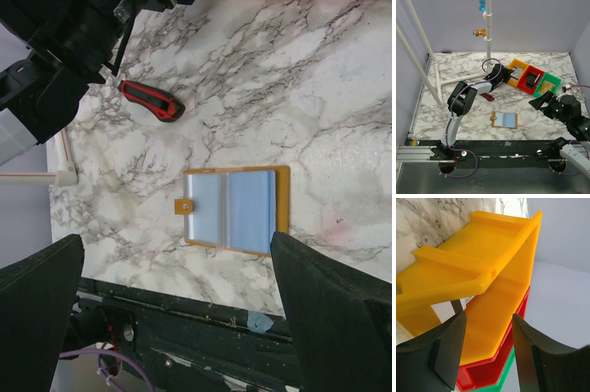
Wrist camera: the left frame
Measured left/right from the fingertips, the red-and-black utility knife at pixel 153,100 sits 1.8 inches to the left.
The approach-axis offset between the TCP and the red-and-black utility knife at pixel 153,100 is 13.3 inches.
